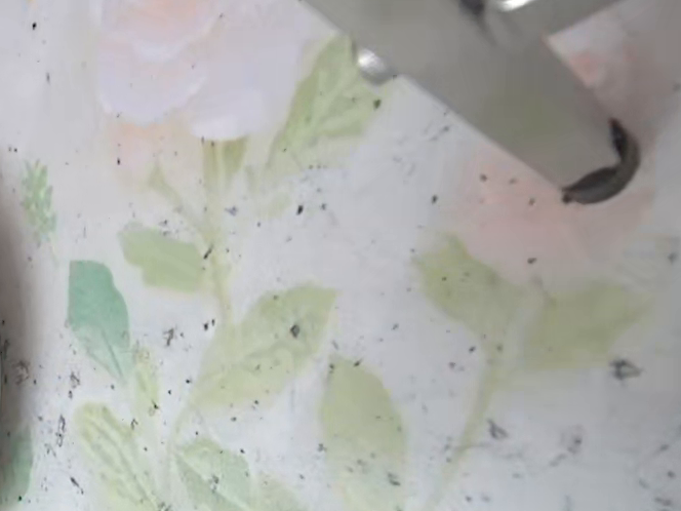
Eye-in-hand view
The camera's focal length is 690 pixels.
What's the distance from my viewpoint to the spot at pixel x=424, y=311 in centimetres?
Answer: About 19.3 centimeters.
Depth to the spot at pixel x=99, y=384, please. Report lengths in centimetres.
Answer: 25.2 centimeters from the camera.
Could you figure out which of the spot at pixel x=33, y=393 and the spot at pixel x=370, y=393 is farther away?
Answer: The spot at pixel x=33, y=393 is more distant.
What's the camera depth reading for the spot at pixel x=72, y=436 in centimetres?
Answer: 25.7 centimeters from the camera.
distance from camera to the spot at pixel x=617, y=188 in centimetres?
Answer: That's 17.6 centimeters.
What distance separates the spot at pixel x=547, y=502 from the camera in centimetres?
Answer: It's 17.1 centimeters away.
